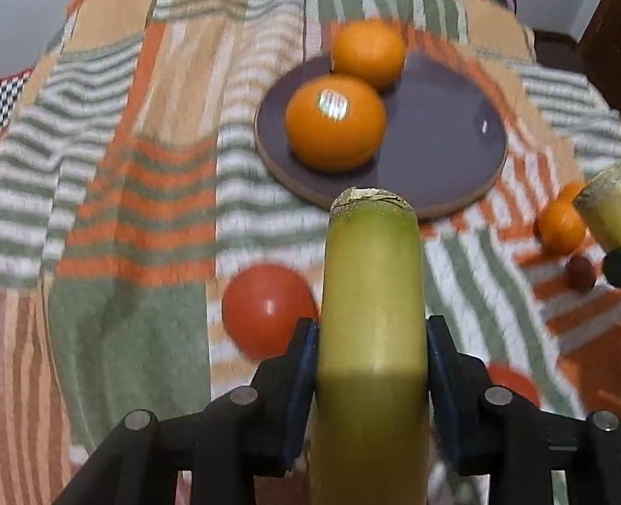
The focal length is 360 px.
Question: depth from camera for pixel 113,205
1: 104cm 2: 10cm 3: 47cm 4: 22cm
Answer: 4

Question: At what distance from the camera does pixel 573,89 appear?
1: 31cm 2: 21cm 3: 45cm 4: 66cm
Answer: 1

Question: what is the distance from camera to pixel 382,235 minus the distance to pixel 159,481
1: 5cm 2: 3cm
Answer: 1

